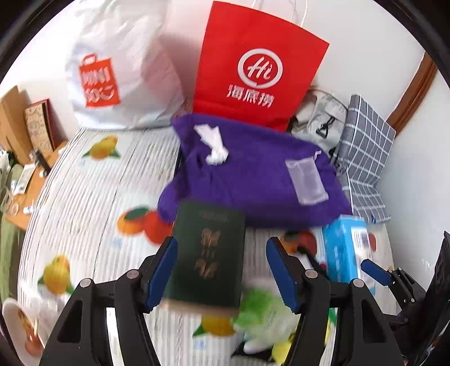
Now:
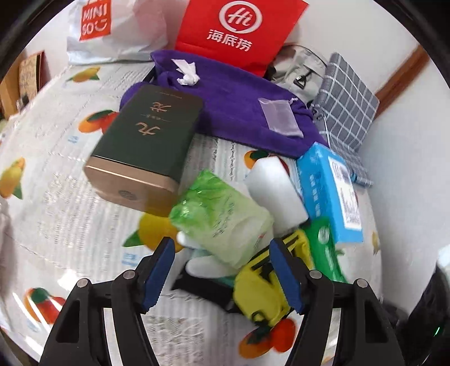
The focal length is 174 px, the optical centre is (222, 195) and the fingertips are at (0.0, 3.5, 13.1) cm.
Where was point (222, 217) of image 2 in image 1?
[269, 319]
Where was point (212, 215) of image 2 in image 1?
[262, 318]
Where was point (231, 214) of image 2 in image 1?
[275, 317]
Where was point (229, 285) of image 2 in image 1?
[270, 349]
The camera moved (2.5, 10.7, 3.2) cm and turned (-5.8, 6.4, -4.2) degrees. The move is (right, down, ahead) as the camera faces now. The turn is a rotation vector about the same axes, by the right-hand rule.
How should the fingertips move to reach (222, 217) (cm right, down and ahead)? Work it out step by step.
In image 1: (269, 319)
Lens distortion: too large to triangulate
Depth ≈ 13.9 cm
Right of the camera = (x − centre x) × depth ÷ focal length = (222 − 222) × 13.9 ÷ 174 = 0.0 cm
Down from the camera = (y − centre y) × depth ÷ focal length = (217 − 195) × 13.9 ÷ 174 = 1.8 cm
Offset = (right, down, depth) − fingertips = (0.0, 1.8, 13.9) − (0.0, 3.5, 13.1) = (0.0, -1.7, 0.8) cm
If I closed now, would that point be between the fingertips? maybe
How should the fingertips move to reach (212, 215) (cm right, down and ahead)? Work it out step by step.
In image 1: (262, 318)
Lens distortion: too large to triangulate
Depth ≈ 13.9 cm
Right of the camera = (x − centre x) × depth ÷ focal length = (212 − 222) × 13.9 ÷ 174 = -0.8 cm
Down from the camera = (y − centre y) × depth ÷ focal length = (215 − 195) × 13.9 ÷ 174 = 1.6 cm
Offset = (right, down, depth) − fingertips = (-0.8, 1.6, 13.9) − (0.0, 3.5, 13.1) = (-0.8, -1.9, 0.8) cm
If I closed now, would that point be between the fingertips? maybe
